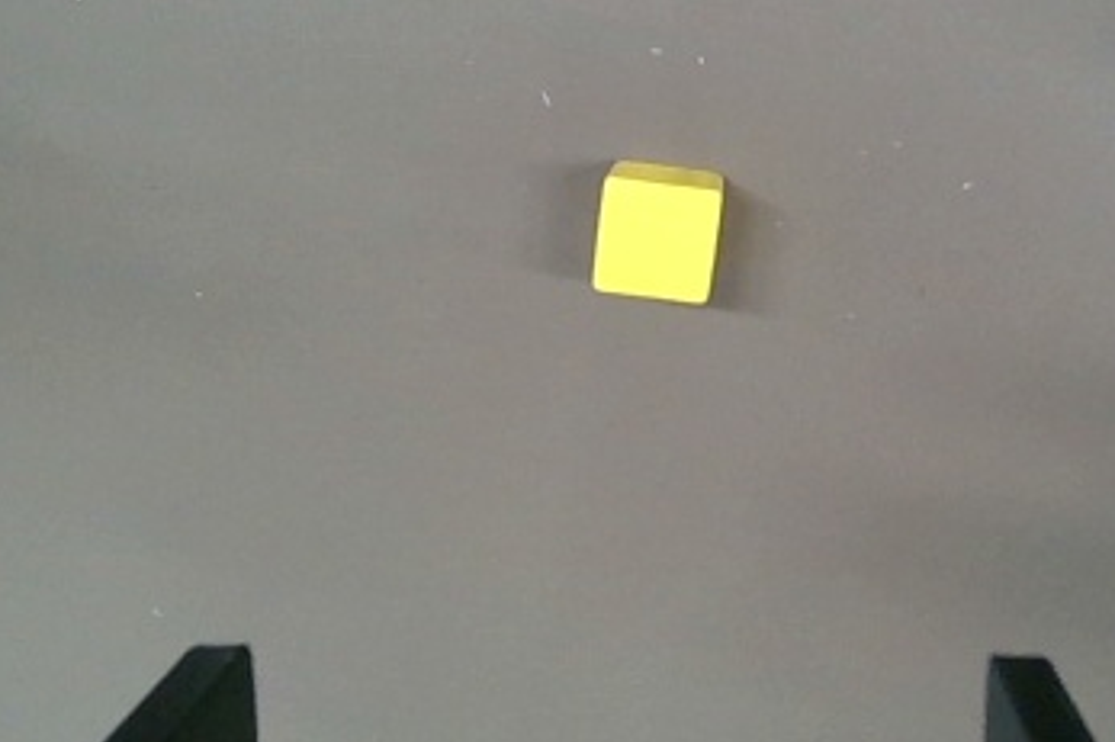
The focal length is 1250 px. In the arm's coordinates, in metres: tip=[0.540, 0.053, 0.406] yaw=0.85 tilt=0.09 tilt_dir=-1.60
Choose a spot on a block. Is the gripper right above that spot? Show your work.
Block: pixel (660, 236)
Going straight down, the gripper lands at: (742, 210)
Error right in the image ≈ -0.033 m
Error up in the image ≈ -0.004 m
Image right, in the arm's axes = (cos(yaw), sin(yaw)) = (cos(0.85), sin(0.85)) = (0.660, 0.751)
Image up, in the arm's axes = (-sin(yaw), cos(yaw)) = (-0.751, 0.660)
Move = error right × image right + error up × image up = -0.033 × (0.660, 0.751) + (-0.004) × (-0.751, 0.660) = (-0.019, -0.027) m
Target = tip + move = (0.540, 0.053) + (-0.019, -0.027) = (0.521, 0.026) m
Length of the move = √((-0.019)² + (-0.027)²) = 0.033 m
Lined up (within 0.02 m)? 0.033 ≥ 0.02, so no
